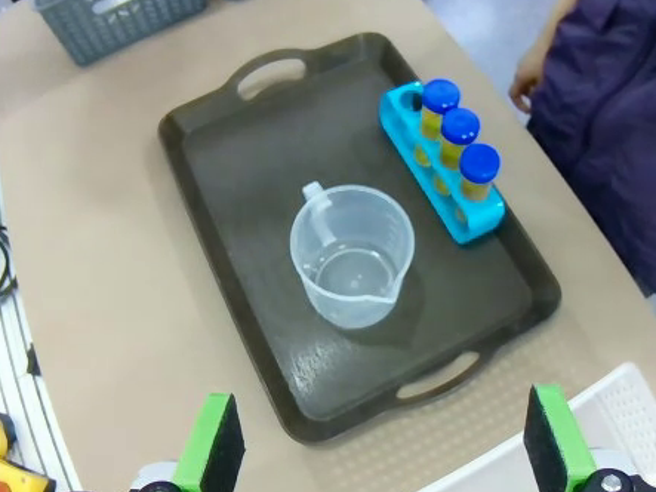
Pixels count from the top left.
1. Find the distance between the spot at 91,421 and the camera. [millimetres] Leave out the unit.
484
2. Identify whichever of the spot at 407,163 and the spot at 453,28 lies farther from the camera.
spot at 453,28
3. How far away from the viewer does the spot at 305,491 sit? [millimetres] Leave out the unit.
449
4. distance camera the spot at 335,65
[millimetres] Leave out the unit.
619
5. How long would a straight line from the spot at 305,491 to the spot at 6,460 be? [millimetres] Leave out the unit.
431
